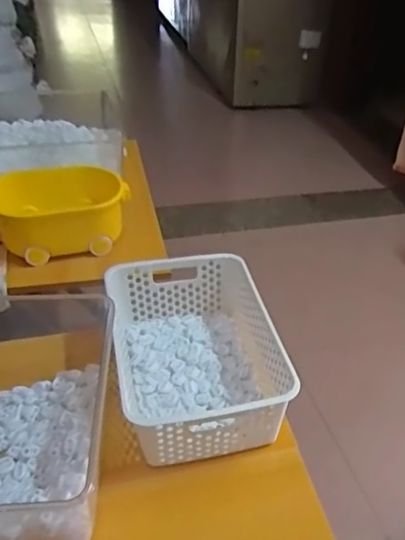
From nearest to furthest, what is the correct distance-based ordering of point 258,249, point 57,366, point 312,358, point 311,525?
1. point 311,525
2. point 57,366
3. point 312,358
4. point 258,249

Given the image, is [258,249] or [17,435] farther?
[258,249]

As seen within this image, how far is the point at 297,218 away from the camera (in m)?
2.163

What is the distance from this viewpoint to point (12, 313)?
1055 millimetres

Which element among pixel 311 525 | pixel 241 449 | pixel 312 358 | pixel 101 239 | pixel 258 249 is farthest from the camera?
pixel 258 249

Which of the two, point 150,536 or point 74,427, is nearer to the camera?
point 150,536

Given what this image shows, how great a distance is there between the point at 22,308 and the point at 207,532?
25.20 inches

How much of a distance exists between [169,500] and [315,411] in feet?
2.883

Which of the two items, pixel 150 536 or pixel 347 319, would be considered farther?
pixel 347 319

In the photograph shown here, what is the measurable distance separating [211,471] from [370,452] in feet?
2.799

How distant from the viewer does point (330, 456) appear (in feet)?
4.355

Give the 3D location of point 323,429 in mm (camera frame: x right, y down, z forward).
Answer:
(337, 444, 1371)

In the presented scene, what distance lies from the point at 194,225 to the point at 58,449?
154.1 centimetres

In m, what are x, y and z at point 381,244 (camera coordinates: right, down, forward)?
(0.717, -0.093, 2.058)

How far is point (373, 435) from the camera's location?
133.9 cm

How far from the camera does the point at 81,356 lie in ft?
2.656

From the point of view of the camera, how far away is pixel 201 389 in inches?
28.68

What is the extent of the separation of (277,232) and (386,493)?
1.136 meters

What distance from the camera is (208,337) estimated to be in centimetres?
80.5

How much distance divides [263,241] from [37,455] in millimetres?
1538

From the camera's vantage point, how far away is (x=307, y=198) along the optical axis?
2211mm

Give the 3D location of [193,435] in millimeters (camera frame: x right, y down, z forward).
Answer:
(-10, 197, 594)

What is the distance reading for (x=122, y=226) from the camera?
40.55 inches
